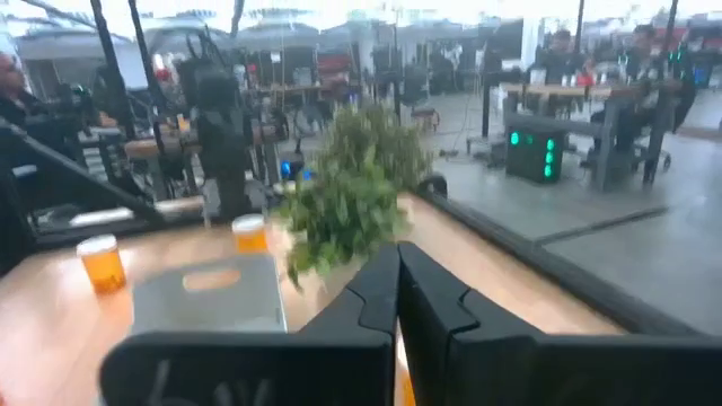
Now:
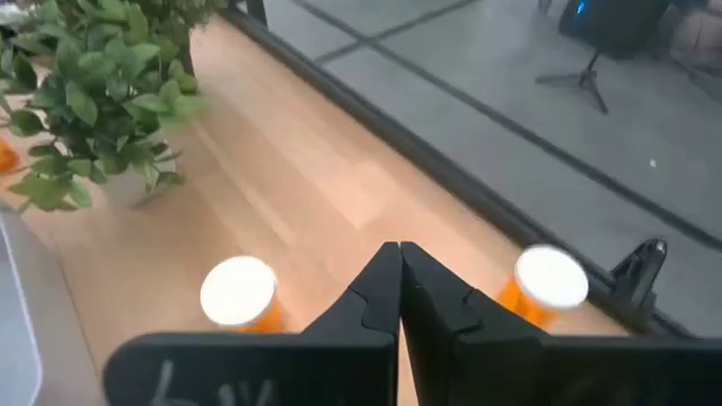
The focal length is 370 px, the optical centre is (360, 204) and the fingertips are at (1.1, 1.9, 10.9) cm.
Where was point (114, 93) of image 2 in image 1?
[359, 207]
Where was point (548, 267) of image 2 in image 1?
out of view
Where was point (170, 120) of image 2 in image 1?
[387, 233]
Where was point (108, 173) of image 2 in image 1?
[340, 260]
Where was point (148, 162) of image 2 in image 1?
[366, 258]
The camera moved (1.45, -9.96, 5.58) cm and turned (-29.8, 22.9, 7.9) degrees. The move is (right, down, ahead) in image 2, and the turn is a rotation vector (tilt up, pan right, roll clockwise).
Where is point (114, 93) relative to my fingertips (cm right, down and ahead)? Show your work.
In image 1: (359, 207)
Lens distortion: small
Without the rotation = (359, 207) rotated by (29.8, -22.9, -7.9) degrees = (171, -4)
Shift in y = -4 − 93 = -97 px
Pixels from centre = -4 − 204 = -208 px
Depth = (focal length × move down − pixels from centre × move ahead) ÷ shift = (370 × (-9.96) − (-208) × 5.58) ÷ (-97) = (-3685.2 − (-1160.64)) ÷ (-97) = -2524.56 ÷ (-97) = 26.0 cm
Right of the camera ≈ -17.5 cm
Down from the camera ≈ -8.0 cm
Offset = (right, down, depth) − fingertips = (-17.5, -8.0, 26.0) − (1.1, 1.9, 10.9) = (-18.6, -9.9, 15.1) cm
Is that point where the fingertips would close? no
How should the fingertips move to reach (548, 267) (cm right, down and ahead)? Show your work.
In image 1: out of view, so can't triangulate
Depth ≈ 24.6 cm
Right of the camera ≈ 12.7 cm
Down from the camera ≈ 4.3 cm
Offset = (right, down, depth) − fingertips = (12.7, 4.3, 24.6) − (1.1, 1.9, 10.9) = (11.6, 2.4, 13.7) cm
Is that point where the fingertips would close? no
